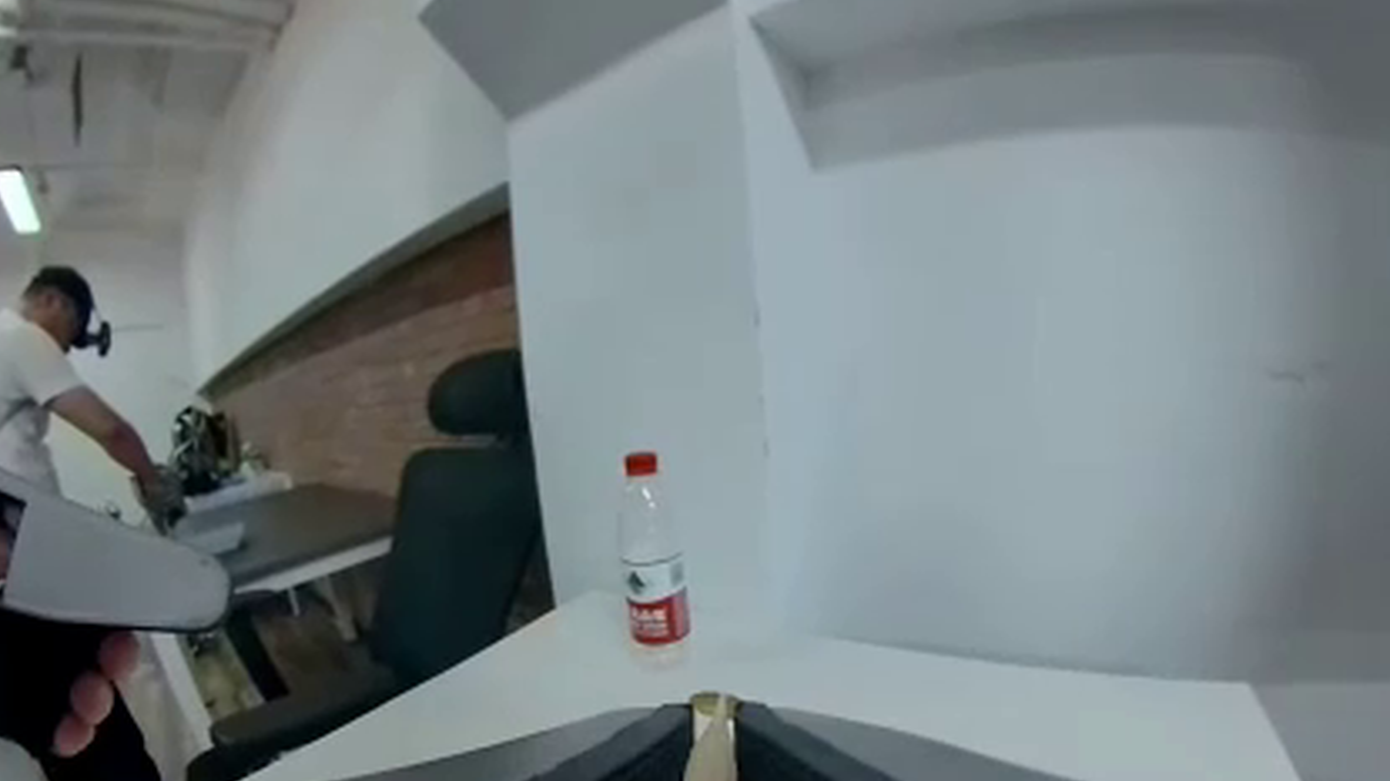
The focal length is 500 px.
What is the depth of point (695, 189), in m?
0.521
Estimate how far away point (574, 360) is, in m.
0.658
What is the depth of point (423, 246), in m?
1.030
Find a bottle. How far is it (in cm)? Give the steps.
Pixel: (654, 578)
Edges: (639, 453), (664, 662)
Apparent span = √((664 − 639)² + (662 − 453)²) = 210 px
Real span ≈ 20.3 cm
Depth = focal length × real span / apparent span = 500 × 20.3 / 210 = 48.3 cm
